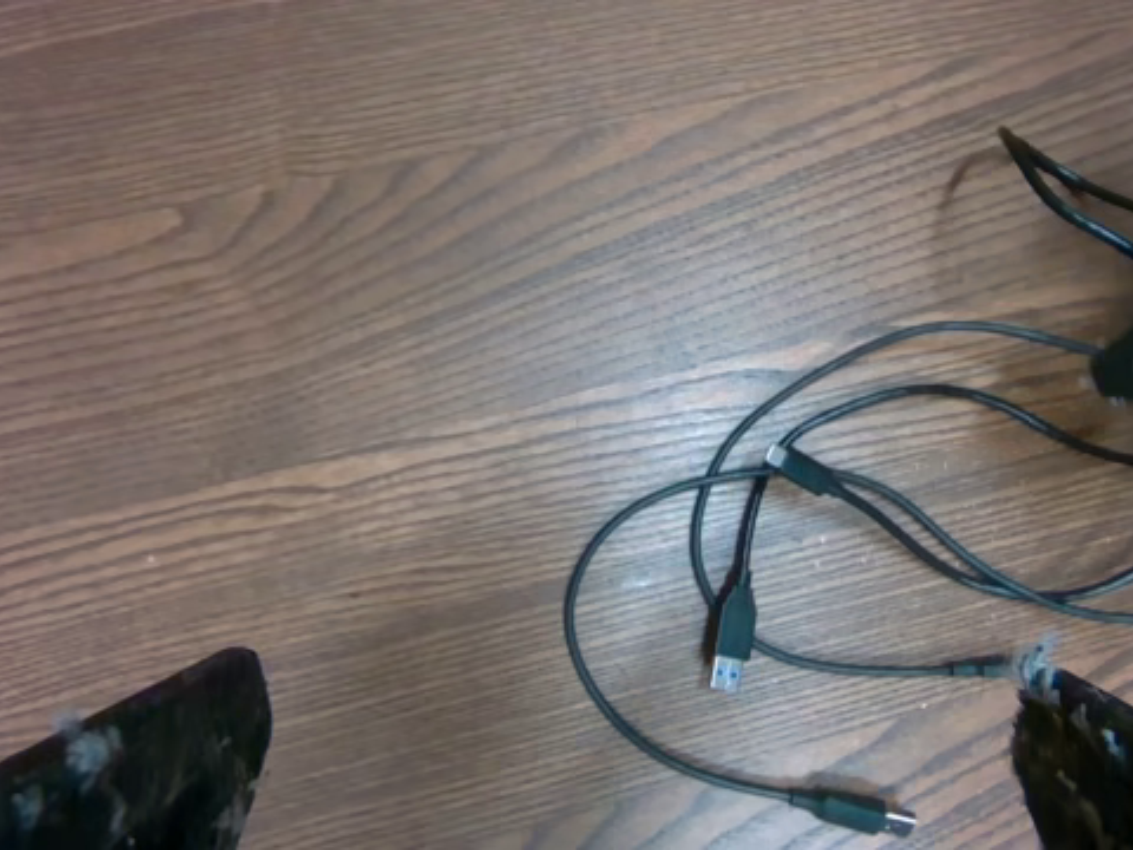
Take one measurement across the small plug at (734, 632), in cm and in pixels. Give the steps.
Real size ≈ 4.3 cm
Edges: (727, 690), (742, 580)
Size in pixels = √((742 − 727)² + (690 − 580)²) = 111 px
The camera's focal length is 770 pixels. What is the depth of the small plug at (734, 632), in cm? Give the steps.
Distance = focal length × real size / size in pixels = 770 × 4.3 / 111 = 29.8 cm
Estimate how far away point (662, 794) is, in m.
0.306
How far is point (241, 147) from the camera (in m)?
0.335
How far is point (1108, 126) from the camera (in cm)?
37.0
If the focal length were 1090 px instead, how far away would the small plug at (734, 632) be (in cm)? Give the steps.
Distance = focal length × real size / size in pixels = 1090 × 4.3 / 111 = 42.2 cm
